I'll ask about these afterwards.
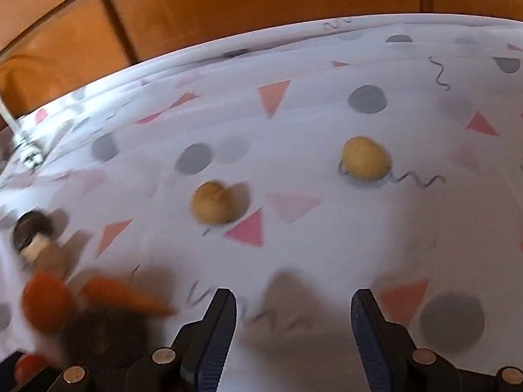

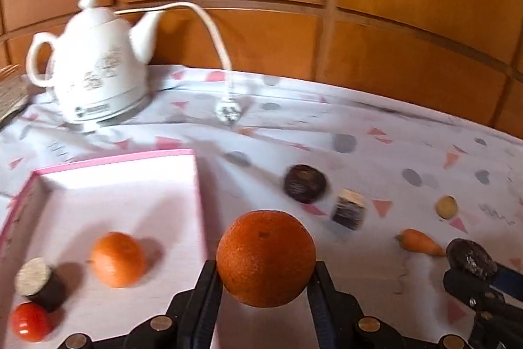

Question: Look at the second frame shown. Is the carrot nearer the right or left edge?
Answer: right

